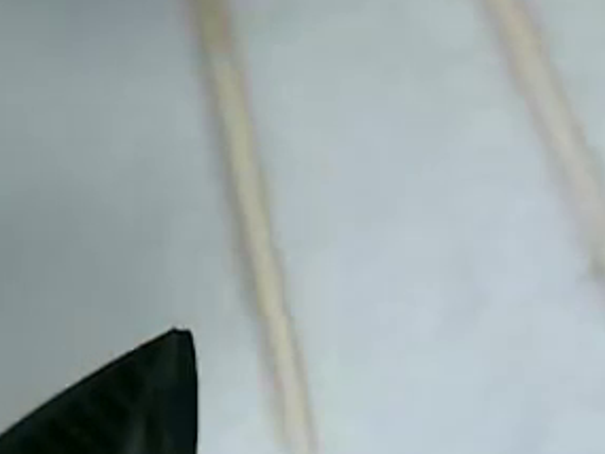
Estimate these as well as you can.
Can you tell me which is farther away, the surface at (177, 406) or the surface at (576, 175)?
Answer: The surface at (576, 175)
